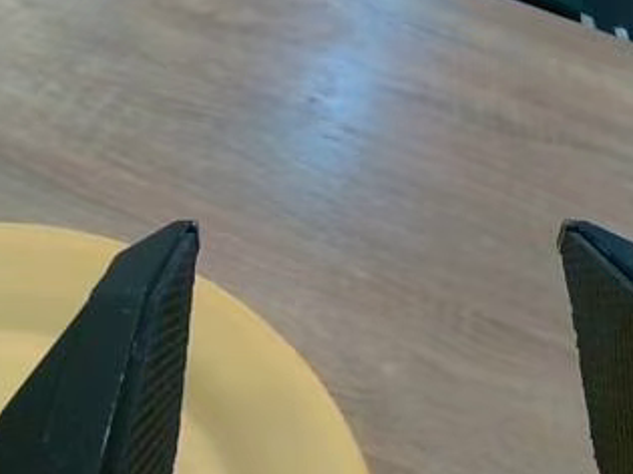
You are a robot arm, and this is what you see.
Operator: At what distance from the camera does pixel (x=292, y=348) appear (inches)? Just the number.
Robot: 10.3
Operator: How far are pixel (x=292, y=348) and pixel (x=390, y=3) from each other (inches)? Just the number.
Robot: 14.1
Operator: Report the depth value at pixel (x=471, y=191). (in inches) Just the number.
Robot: 15.6
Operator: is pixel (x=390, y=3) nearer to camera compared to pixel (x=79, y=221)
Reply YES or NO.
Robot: NO
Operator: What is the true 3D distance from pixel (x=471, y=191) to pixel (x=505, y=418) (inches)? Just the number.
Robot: 5.5
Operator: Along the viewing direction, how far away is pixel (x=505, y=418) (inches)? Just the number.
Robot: 11.3
